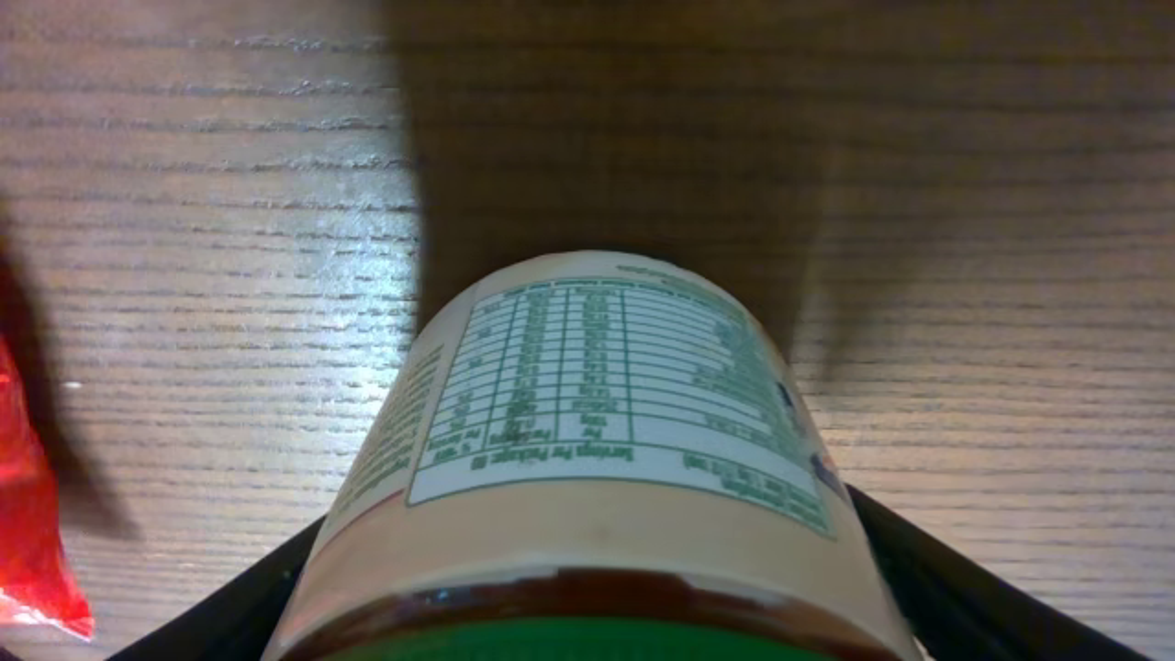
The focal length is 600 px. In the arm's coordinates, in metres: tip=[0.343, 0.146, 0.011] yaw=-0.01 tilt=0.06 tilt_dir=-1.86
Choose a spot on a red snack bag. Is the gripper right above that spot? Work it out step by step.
Red snack bag: at (43, 599)
Where the gripper would land: (584, 452)
Gap right in the image ≈ -0.104 m
Gap up in the image ≈ -0.024 m
Image right, in the arm's axes = (cos(yaw), sin(yaw)) = (cos(-0.01), sin(-0.01)) = (1.000, -0.010)
Image up, in the arm's axes = (-sin(yaw), cos(yaw)) = (0.010, 1.000)
Move = gap right * image right + gap up * image up = -0.104 * (1.000, -0.010) + (-0.024) * (0.010, 1.000) = (-0.104, -0.023) m
Target = tip + move = (0.343, 0.146) + (-0.104, -0.023) = (0.239, 0.123) m
Distance to move = sqrt((-0.104)^2 + (-0.023)^2) = 0.107 m
Lined up (within 0.02 m)? 0.107 >= 0.02, so no
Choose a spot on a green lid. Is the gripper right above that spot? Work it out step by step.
Green lid: at (540, 632)
Where the gripper would land: (584, 452)
Gap right in the image ≈ -0.002 m
Gap up in the image ≈ 0.034 m, after correcting for the viewing angle (in raw pixels, the point is below the landing spot)
Image right, in the arm's axes = (cos(yaw), sin(yaw)) = (cos(-0.01), sin(-0.01)) = (1.000, -0.010)
Image up, in the arm's axes = (-sin(yaw), cos(yaw)) = (0.010, 1.000)
Move = gap right * image right + gap up * image up = -0.002 * (1.000, -0.010) + 0.034 * (0.010, 1.000) = (-0.002, 0.034) m
Target = tip + move = (0.343, 0.146) + (-0.002, 0.034) = (0.341, 0.180) m
Distance to move = sqrt((-0.002)^2 + 0.034^2) = 0.034 m
Lined up (within 0.02 m)? 0.034 >= 0.02, so no
